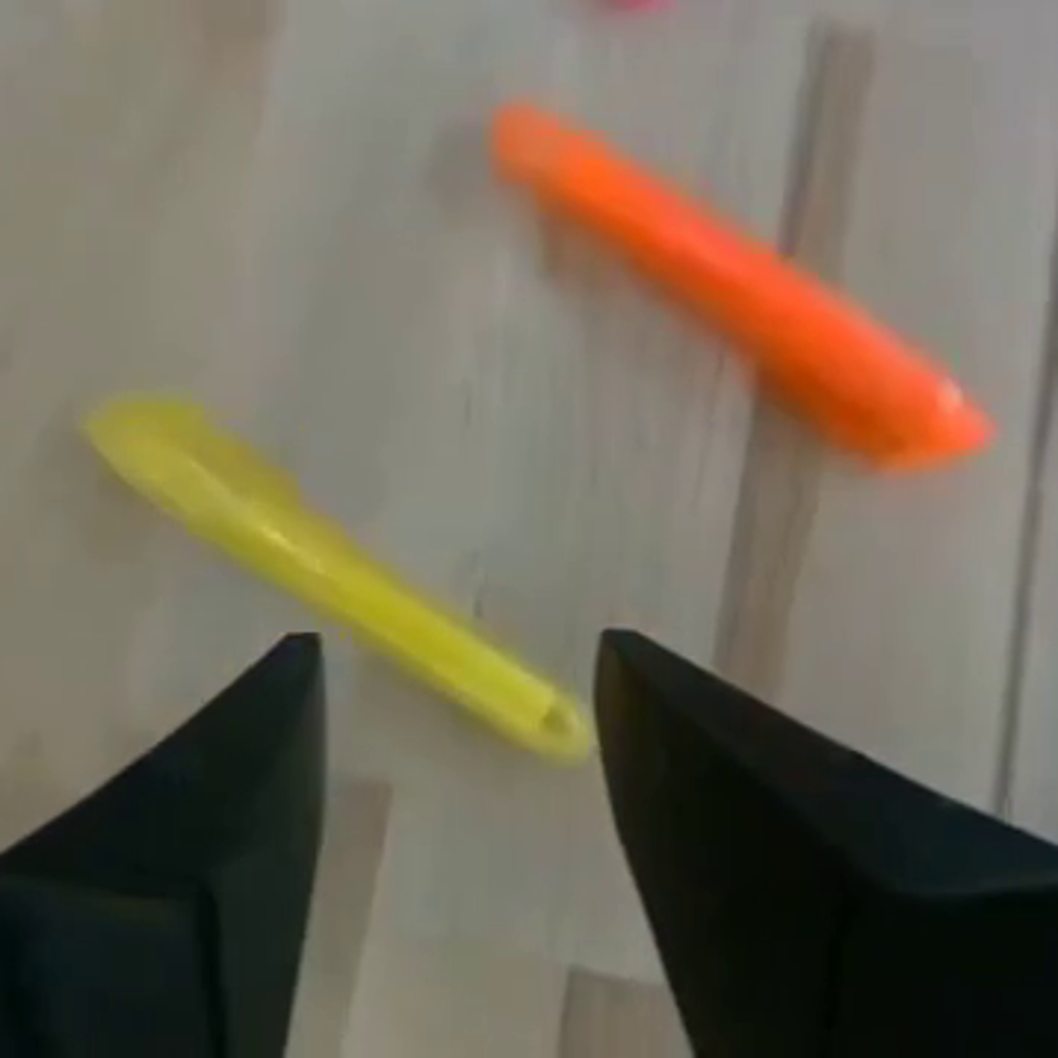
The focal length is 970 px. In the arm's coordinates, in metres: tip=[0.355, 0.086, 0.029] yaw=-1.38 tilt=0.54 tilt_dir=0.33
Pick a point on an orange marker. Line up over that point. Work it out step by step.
Orange marker: at (731, 282)
Going straight down, the gripper lands at: (479, 682)
Gap right in the image ≈ 0.038 m
Gap up in the image ≈ 0.058 m
Image right, in the arm's axes = (cos(yaw), sin(yaw)) = (cos(-1.38), sin(-1.38)) = (0.190, -0.982)
Image up, in the arm's axes = (-sin(yaw), cos(yaw)) = (0.982, 0.190)
Move = gap right × image right + gap up × image up = 0.038 × (0.190, -0.982) + 0.058 × (0.982, 0.190) = (0.064, -0.026) m
Goal = tip + move = (0.355, 0.086) + (0.064, -0.026) = (0.419, 0.060) m
Length of the move = √(0.064² + (-0.026)²) = 0.069 m
Lined up before moving (within 0.02 m)? 0.069 ≥ 0.02, so no
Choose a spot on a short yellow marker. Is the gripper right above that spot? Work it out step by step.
Short yellow marker: at (332, 598)
Going straight down, the gripper lands at: (479, 682)
Gap right in the image ≈ -0.021 m
Gap up in the image ≈ 0.012 m
Image right, in the arm's axes = (cos(yaw), sin(yaw)) = (cos(-1.38), sin(-1.38)) = (0.190, -0.982)
Image up, in the arm's axes = (-sin(yaw), cos(yaw)) = (0.982, 0.190)
Move = gap right × image right + gap up × image up = -0.021 × (0.190, -0.982) + 0.012 × (0.982, 0.190) = (0.008, 0.023) m
Goal = tip + move = (0.355, 0.086) + (0.008, 0.023) = (0.363, 0.109) m
Length of the move = √(0.008² + 0.023²) = 0.024 m
Lined up (within 0.02 m)? 0.024 ≥ 0.02, so no
